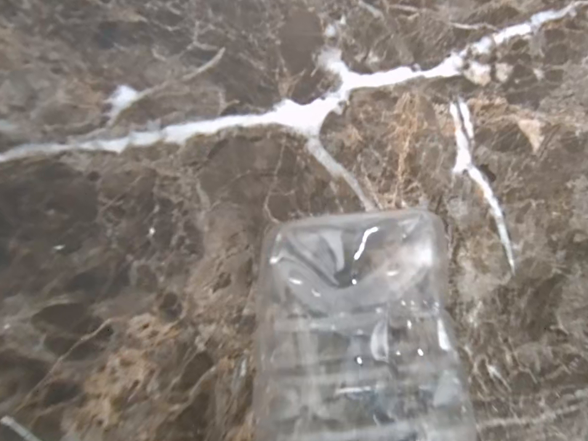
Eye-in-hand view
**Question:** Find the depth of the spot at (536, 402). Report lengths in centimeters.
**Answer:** roughly 13.9 centimeters

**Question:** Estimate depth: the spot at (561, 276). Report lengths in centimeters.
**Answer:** roughly 15.7 centimeters

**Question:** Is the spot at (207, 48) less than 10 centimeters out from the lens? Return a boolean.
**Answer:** false

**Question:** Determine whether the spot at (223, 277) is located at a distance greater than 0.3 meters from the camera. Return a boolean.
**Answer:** false

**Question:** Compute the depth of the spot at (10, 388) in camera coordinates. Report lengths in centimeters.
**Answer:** roughly 12.3 centimeters

